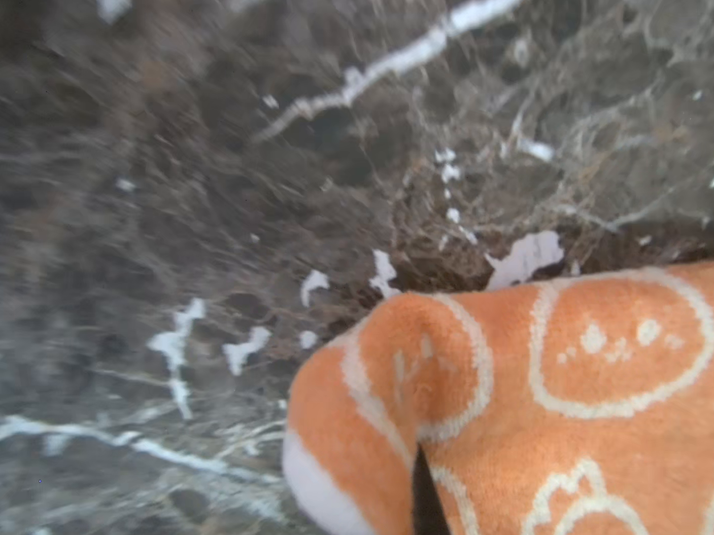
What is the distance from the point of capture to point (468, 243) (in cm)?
10.6

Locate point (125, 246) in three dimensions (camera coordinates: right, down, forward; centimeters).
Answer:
(-8.0, -0.7, 12.9)

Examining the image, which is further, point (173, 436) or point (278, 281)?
point (173, 436)

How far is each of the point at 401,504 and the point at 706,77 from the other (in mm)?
130

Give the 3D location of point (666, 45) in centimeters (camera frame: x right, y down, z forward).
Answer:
(8.5, -5.7, 8.5)

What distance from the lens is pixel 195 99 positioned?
0.373ft

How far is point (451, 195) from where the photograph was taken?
0.342ft

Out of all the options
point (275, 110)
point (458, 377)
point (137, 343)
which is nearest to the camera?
point (458, 377)

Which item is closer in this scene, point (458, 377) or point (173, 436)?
point (458, 377)

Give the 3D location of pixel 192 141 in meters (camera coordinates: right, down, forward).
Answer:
(-0.052, -0.038, 0.117)

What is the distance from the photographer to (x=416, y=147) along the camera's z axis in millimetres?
104

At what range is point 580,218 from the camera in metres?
0.10

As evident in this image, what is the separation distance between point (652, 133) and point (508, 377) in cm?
7.8

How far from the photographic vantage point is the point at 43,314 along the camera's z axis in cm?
14.1

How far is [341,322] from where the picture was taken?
0.12 metres

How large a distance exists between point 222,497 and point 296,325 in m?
0.08

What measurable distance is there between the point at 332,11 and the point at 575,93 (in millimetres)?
74

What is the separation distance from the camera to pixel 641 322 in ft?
0.27

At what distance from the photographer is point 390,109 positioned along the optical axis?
0.10m

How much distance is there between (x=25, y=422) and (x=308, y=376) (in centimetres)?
14.6

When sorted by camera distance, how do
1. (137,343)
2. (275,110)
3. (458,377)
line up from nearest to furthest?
(458,377) < (275,110) < (137,343)

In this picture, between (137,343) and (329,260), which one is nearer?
(329,260)

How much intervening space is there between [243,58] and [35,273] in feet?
0.35
